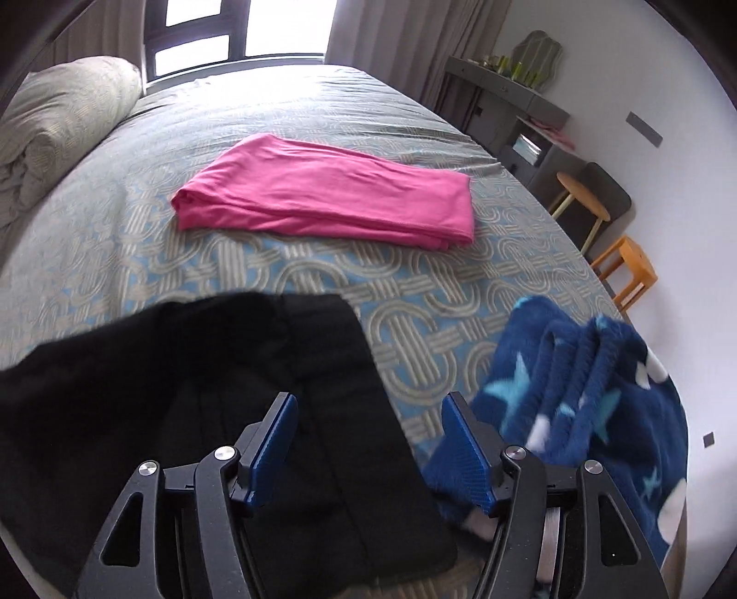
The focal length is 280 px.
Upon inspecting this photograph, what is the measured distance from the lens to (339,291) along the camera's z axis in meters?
0.240

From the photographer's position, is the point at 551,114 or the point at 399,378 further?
the point at 551,114

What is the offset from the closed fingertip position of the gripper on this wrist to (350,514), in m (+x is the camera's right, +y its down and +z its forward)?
(-0.011, 0.060, -0.010)

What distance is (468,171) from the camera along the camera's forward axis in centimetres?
40.9

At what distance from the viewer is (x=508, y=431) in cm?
14.3

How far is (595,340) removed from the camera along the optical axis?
0.489ft

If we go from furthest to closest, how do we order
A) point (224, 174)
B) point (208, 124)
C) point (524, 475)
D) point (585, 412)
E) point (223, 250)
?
point (208, 124) → point (224, 174) → point (223, 250) → point (585, 412) → point (524, 475)

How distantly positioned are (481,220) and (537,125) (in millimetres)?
1623

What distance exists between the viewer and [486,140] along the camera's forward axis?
6.120ft

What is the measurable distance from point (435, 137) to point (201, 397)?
58.0 centimetres

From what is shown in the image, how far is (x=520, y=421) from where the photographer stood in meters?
0.143

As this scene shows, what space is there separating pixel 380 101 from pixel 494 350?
0.690m

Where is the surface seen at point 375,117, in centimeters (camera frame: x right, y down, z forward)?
(0.9, -43.0, 48.2)

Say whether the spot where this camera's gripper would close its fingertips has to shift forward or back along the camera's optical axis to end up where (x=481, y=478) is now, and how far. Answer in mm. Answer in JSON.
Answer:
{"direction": "back", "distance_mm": 59}

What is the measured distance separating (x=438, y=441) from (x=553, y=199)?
1.814m

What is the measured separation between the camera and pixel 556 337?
172 mm

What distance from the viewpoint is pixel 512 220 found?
35.8cm

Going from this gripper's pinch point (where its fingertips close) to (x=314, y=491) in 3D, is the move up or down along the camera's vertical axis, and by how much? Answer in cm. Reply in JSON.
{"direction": "down", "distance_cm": 5.1}

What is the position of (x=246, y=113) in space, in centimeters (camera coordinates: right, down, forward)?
(-26.4, -44.3, 43.6)

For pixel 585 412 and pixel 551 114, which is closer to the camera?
pixel 585 412

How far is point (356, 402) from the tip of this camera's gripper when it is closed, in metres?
0.034

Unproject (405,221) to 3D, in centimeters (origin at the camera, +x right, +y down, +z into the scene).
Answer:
(3.6, -10.3, 27.5)

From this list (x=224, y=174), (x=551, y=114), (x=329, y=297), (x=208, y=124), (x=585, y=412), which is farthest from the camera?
(x=551, y=114)

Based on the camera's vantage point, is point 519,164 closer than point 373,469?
No

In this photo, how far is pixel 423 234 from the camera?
0.275 meters

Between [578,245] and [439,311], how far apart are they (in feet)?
5.480

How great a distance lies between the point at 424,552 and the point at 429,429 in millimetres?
94
